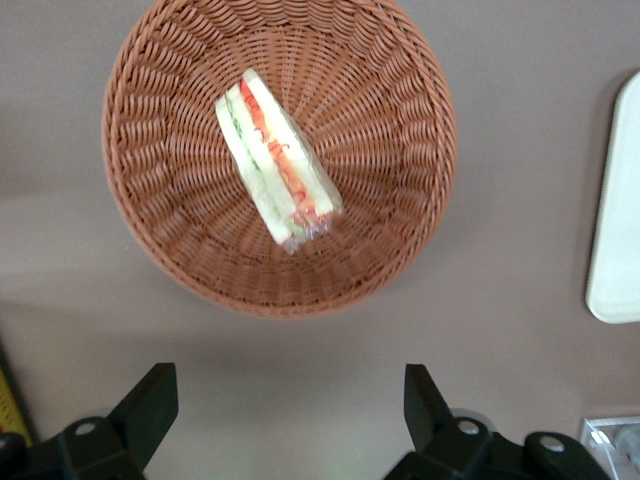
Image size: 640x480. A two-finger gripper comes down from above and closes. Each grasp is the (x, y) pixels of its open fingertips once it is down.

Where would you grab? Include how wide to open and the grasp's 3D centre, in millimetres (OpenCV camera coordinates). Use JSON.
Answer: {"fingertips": [[236, 184], [308, 136]], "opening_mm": 66, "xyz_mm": [-38, -63, 289]}

